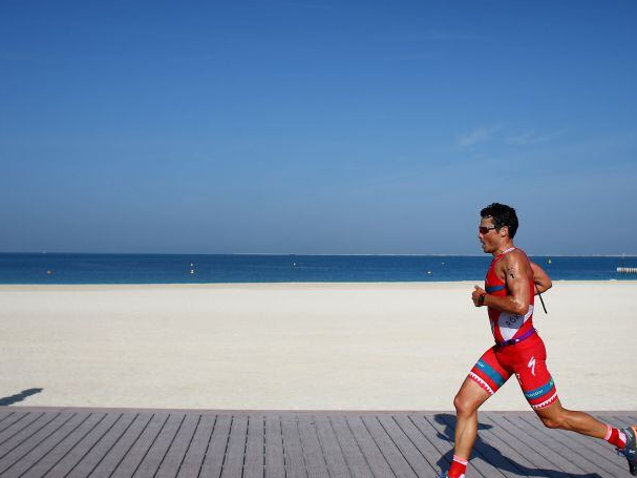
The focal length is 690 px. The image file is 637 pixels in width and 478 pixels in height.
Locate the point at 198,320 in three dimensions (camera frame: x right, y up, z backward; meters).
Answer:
(-3.61, -2.48, -20.90)

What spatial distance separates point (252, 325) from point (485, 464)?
14.7 m

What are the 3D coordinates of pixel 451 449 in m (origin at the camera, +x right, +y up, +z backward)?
(1.11, -1.75, -5.65)

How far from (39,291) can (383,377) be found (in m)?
31.2

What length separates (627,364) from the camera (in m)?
12.8

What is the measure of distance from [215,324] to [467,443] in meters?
16.1

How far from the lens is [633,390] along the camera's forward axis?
10.3 m

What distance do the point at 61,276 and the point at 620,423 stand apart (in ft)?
241

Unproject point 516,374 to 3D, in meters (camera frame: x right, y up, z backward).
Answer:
(1.31, -0.90, -4.48)

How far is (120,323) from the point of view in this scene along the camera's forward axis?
66.1 feet

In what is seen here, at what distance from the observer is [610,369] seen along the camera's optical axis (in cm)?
1222

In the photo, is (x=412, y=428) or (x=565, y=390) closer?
(x=412, y=428)

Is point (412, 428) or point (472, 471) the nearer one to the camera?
point (472, 471)

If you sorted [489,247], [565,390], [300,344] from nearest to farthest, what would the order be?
[489,247] → [565,390] → [300,344]

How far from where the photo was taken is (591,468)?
5.15 metres

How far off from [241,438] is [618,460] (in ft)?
10.2

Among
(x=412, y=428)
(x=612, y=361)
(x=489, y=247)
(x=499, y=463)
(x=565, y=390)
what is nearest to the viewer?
(x=489, y=247)

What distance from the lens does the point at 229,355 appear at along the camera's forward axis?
13914 mm

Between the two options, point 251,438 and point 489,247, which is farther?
point 251,438

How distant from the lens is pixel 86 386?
10729 mm

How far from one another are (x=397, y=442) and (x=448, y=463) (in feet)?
2.18

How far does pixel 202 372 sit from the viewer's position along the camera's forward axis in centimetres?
1195

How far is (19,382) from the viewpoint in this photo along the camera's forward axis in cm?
1095
